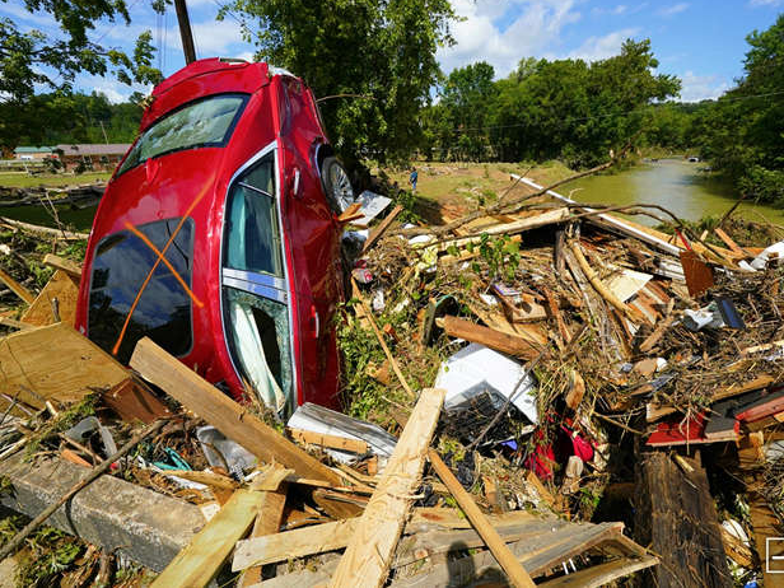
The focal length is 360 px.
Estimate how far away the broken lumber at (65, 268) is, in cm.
306.4
